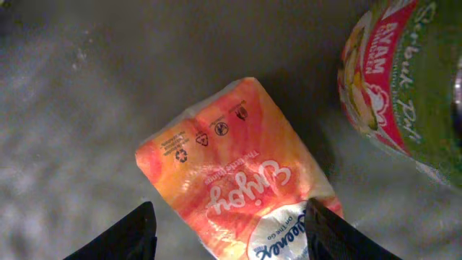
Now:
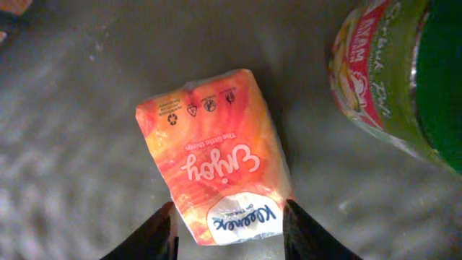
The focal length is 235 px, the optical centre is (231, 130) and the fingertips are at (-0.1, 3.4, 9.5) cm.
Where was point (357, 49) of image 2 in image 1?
[375, 59]
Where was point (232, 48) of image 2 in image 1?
[230, 56]
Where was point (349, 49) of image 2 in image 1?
[364, 58]
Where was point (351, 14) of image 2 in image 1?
[365, 17]
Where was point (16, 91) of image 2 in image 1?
out of view
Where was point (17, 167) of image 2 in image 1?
out of view
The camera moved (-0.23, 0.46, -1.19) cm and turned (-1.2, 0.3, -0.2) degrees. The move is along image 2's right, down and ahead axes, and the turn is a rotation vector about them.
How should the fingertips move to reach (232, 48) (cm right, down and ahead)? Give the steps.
Match in image 1: (230, 56)
Lens distortion: small
Without the rotation = (230, 56) rotated by (1.2, -0.3, 0.2) degrees = (229, 51)
Shift in x = 229 - 232 = -3 px, too small to triangulate
Depth by eye: about 11.3 cm
Right of the camera = (x - centre x) * depth / focal length = (232 - 231) * 11.3 / 235 = 0.0 cm
Down from the camera = (y - centre y) * depth / focal length = (48 - 130) * 11.3 / 235 = -3.9 cm
From the fingertips = (right, down, depth) - fingertips = (0.0, -3.9, 11.3) - (-0.1, 3.4, 9.5) = (0.1, -7.3, 1.8) cm
Would closing now pinch that exact spot? no
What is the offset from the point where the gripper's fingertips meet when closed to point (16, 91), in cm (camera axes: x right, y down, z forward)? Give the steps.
Match in image 1: out of view, so can't triangulate
Depth by eye: about 12.5 cm
Right of the camera: about -11.6 cm
Down from the camera: about -2.1 cm
From the fingertips = (right, down, depth) - fingertips = (-11.6, -2.1, 12.5) - (-0.1, 3.4, 9.5) = (-11.5, -5.5, 3.0) cm
Would closing now pinch that exact spot? no
